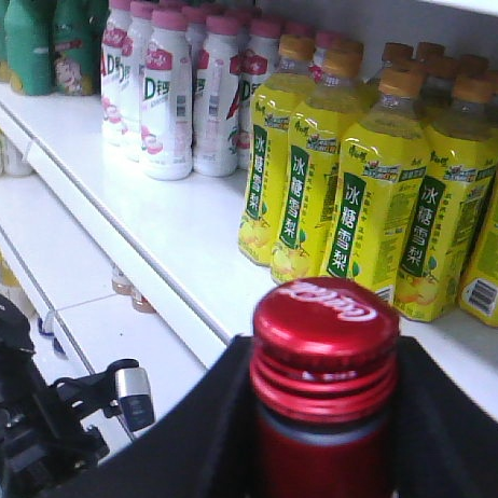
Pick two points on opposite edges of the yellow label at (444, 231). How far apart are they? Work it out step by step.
Actual span ~ 16.6 cm
Edge pixels: (426, 321), (463, 140)
Apparent span = sqrt((463 - 426)**2 + (321 - 140)**2) = 185 px
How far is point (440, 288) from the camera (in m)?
0.473
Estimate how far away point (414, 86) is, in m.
0.390
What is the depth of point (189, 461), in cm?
7.1
